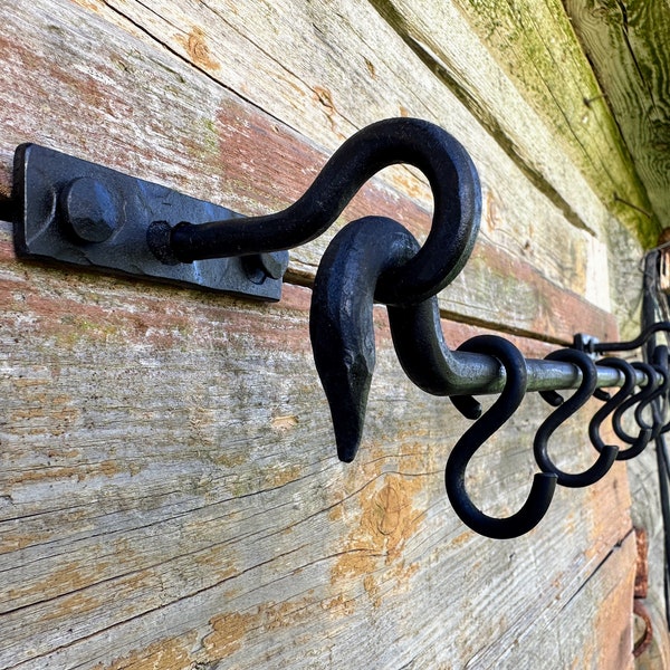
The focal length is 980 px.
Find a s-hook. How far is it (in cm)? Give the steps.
Location: (482, 436)
Opposite edges: (494, 335), (496, 536)
Size in the image = sqrt((496 - 494)^2 + (536 - 335)^2) = 201 px
True size: about 7.6 cm
Depth = focal length * true size / size in the image = 980 * 7.6 / 201 = 37.1 cm
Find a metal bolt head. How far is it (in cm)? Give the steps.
Location: (89, 210)
Opposite edges: (75, 179), (104, 240)
Size in the image = sqrt((104 - 75)^2 + (240 - 179)^2) = 68 px
True size: about 2.2 cm
Depth = focal length * true size / size in the image = 980 * 2.2 / 68 = 31.7 cm
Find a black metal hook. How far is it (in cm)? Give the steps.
Location: (342, 190)
Opposite edges: (152, 243), (480, 190)
Size in the image = sqrt((480 - 152)^2 + (243 - 190)^2) = 332 px
True size: about 9.9 cm
Depth = focal length * true size / size in the image = 980 * 9.9 / 332 = 29.2 cm
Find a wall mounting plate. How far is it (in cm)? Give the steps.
Location: (122, 225)
Opposite edges: (15, 187), (280, 280)
Size in the image = sqrt((280 - 15)^2 + (280 - 187)^2) = 281 px
True size: about 9.3 cm
Depth = focal length * true size / size in the image = 980 * 9.3 / 281 = 32.4 cm
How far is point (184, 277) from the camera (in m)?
0.354
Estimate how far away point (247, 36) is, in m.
0.408
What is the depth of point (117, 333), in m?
0.337
